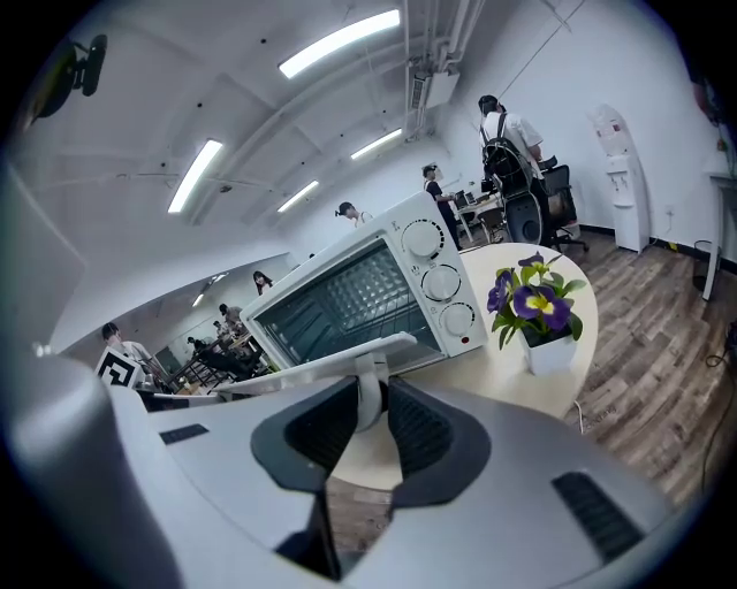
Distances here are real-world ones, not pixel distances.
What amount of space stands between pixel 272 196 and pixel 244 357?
3.80m

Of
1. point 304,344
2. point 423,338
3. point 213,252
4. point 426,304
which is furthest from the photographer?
point 213,252

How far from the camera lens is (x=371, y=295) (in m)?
0.53

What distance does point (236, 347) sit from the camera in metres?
2.73

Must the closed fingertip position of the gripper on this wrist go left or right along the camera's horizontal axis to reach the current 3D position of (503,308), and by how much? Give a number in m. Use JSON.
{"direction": "right", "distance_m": 0.155}

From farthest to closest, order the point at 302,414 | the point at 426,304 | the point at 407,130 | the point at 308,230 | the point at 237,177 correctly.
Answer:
the point at 308,230 > the point at 407,130 > the point at 237,177 > the point at 426,304 > the point at 302,414

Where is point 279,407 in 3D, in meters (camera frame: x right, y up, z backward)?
(-0.042, -0.052, -0.064)

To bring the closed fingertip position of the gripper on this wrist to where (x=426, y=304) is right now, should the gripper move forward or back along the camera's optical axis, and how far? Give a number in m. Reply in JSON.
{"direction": "forward", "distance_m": 0.138}

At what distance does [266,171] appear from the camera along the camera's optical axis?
9.488 ft

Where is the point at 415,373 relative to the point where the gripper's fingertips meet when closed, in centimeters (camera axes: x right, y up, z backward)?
(8.8, -10.4, -20.5)

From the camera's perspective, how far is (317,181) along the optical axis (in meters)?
3.48

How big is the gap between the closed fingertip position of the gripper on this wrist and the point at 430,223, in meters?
0.18

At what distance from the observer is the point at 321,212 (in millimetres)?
4727

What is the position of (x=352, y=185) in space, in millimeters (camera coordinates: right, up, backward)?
(-552, 2927, -4374)

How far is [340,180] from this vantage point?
4358 millimetres

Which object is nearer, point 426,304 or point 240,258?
point 426,304

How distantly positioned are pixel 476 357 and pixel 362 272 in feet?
1.19

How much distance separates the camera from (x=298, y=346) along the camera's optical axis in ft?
1.33

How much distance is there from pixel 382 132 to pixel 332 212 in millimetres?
2502

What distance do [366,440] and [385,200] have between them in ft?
16.35

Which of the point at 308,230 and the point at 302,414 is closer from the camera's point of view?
the point at 302,414

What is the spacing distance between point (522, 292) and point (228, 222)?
17.111 ft

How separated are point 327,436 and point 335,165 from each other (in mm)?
5156

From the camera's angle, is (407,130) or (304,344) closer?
(304,344)

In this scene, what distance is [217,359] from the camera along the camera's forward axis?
1.90 m

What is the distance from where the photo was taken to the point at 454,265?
8.54 inches

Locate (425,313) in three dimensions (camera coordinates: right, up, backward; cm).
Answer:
(7.9, -3.3, -25.4)
